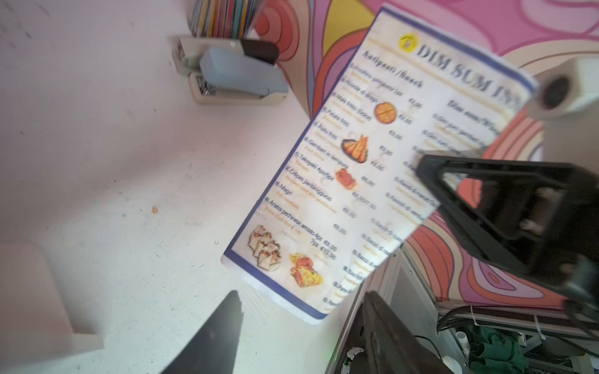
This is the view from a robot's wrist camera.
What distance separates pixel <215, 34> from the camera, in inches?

12.0

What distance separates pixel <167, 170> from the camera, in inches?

9.8

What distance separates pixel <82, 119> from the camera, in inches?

8.4

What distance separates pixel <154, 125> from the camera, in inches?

10.0

